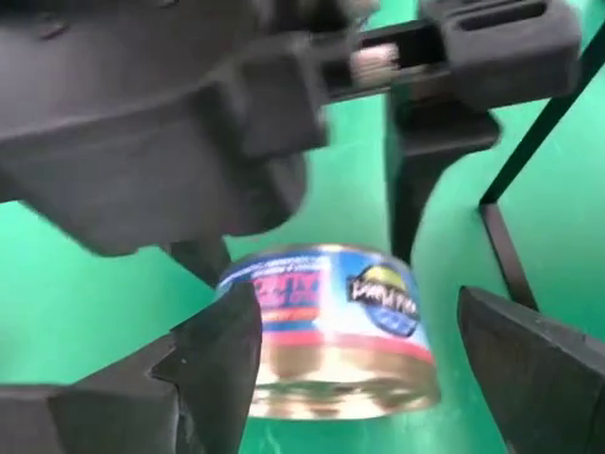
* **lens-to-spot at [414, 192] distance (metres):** 0.131
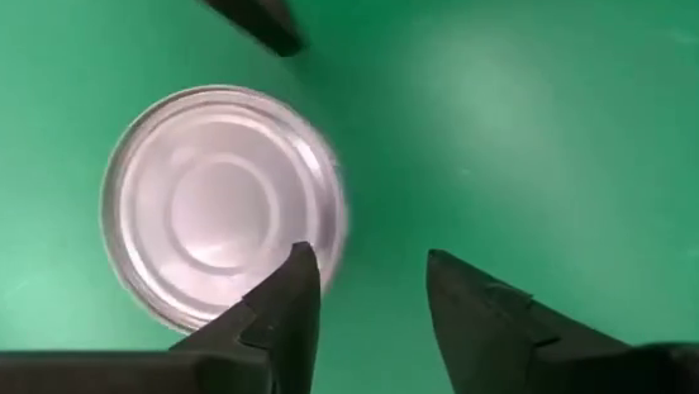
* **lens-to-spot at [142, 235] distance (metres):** 0.145
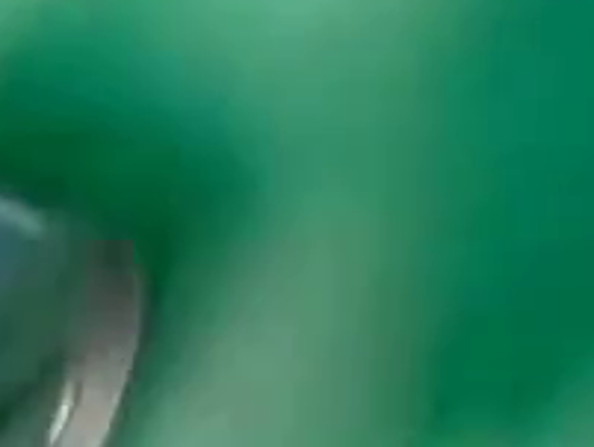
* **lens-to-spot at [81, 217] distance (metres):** 0.119
